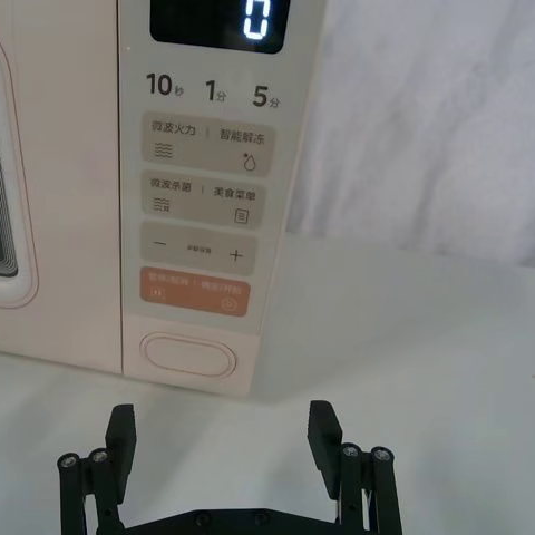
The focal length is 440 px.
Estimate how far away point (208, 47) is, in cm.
17.3
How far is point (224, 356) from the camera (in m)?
0.258
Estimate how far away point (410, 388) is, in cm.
31.5
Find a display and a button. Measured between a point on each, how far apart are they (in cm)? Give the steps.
Display: pixel (237, 25), depth: about 16.8 cm
Button: pixel (171, 351), depth: about 26.3 cm
Difference across the image: about 14.6 cm
Depth difference = 26.3 - 16.8 = 9.5 cm
Distance = sqrt(difference across the image^2 + depth difference^2) = sqrt(14.6^2 + 9.5^2) = 17.4 cm
